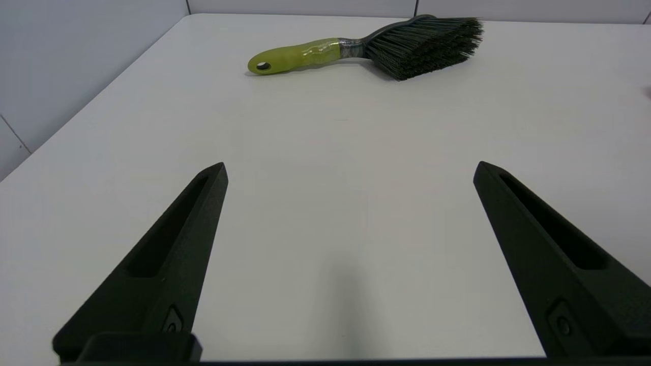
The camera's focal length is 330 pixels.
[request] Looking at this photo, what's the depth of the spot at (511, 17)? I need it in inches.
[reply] Roughly 23.2 in.
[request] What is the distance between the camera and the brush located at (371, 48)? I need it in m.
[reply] Roughly 0.415 m.
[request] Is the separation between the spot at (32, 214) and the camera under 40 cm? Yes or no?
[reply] Yes.
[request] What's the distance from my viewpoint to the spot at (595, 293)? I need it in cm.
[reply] Roughly 6.8 cm.
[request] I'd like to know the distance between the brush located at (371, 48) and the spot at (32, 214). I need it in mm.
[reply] Roughly 379 mm.
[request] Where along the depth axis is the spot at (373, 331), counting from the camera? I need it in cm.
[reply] Roughly 18.1 cm.
